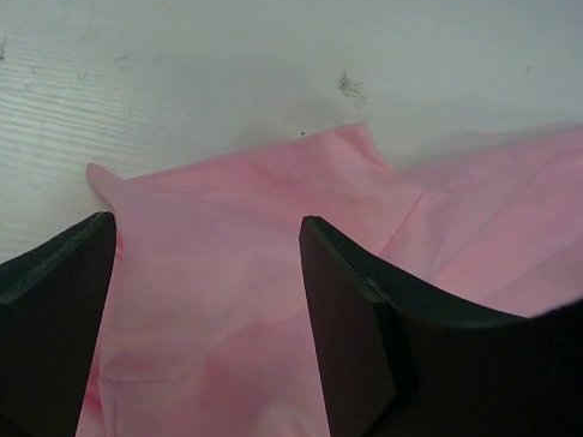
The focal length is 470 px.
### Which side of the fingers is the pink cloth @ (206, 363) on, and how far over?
left 0.3 centimetres

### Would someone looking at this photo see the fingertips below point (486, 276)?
no

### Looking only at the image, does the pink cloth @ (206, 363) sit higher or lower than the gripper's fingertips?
lower

